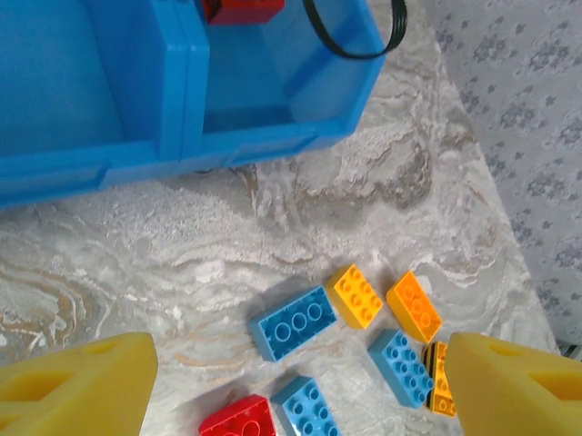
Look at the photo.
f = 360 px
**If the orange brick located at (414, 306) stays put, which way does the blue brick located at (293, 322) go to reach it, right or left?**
right

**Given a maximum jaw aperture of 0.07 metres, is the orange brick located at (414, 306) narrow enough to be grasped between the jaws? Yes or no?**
Yes

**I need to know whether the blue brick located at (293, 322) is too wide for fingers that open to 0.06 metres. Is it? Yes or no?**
No

